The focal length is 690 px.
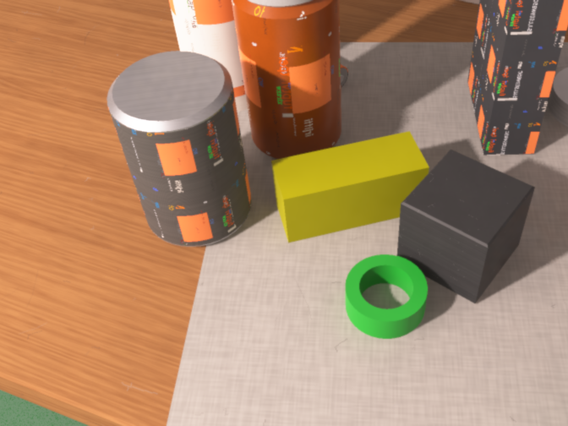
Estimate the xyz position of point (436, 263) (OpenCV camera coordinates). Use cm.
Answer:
(9.3, 3.1, 41.9)

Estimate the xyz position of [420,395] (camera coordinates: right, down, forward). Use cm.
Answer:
(7.6, 10.2, 38.4)

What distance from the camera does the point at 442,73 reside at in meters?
0.571

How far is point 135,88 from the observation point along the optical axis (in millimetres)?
408

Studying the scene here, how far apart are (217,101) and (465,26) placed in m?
0.314

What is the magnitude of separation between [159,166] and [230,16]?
5.76 inches

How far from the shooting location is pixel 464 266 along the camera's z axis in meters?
0.403

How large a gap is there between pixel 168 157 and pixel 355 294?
5.32 inches

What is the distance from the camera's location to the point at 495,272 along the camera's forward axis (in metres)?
0.426

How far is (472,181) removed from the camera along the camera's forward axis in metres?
0.411

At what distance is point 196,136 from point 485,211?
170 millimetres

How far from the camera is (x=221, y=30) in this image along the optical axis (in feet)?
1.641

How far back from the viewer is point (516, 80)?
17.80 inches

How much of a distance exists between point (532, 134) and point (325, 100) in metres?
0.149

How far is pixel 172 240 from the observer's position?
18.18 inches

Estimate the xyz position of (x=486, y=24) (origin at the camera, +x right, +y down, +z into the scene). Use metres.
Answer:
(0.142, -0.133, 0.485)

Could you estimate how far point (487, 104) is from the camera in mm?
487

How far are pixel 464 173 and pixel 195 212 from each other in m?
0.167
